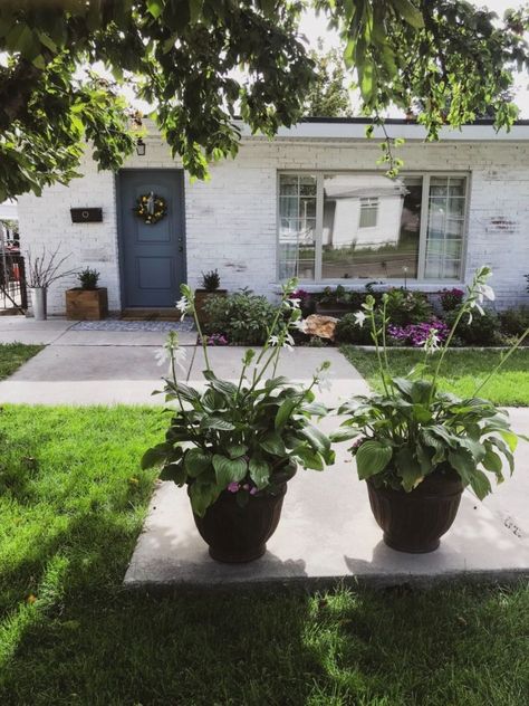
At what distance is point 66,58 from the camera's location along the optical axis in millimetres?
3545

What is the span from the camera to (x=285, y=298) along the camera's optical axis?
2.42 m

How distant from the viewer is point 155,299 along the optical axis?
8.87 meters

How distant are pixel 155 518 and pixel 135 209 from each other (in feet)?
22.1

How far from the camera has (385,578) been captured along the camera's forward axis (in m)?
2.20

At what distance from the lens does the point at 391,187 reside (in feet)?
27.9

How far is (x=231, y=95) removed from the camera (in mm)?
3412

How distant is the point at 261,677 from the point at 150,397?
9.88 ft

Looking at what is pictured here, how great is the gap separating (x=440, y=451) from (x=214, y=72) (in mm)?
2600

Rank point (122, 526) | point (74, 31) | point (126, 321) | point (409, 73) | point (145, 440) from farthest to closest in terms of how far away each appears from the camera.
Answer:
point (126, 321) > point (409, 73) > point (145, 440) > point (122, 526) > point (74, 31)

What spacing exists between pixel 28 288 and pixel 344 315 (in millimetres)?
4753

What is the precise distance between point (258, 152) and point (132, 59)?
5262 millimetres

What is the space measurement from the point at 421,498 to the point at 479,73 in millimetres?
2825

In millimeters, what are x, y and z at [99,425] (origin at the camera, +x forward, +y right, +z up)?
(3805, -1126, -492)

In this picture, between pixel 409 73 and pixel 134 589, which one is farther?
pixel 409 73

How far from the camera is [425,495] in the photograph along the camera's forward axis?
2207 mm

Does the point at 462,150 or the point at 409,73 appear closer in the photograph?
the point at 409,73

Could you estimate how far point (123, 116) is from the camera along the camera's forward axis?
4586mm

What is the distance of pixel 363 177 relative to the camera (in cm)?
841

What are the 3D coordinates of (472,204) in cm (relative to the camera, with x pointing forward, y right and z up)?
(827, 309, 220)

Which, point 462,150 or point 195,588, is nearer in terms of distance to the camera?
point 195,588

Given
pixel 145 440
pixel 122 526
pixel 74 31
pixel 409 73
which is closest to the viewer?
pixel 74 31

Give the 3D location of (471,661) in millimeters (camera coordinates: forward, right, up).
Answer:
(1807, 672, -1002)
